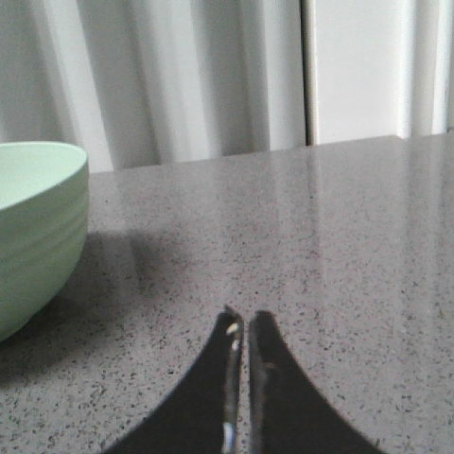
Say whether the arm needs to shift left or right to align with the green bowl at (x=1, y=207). left
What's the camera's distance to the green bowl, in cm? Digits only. 21.9
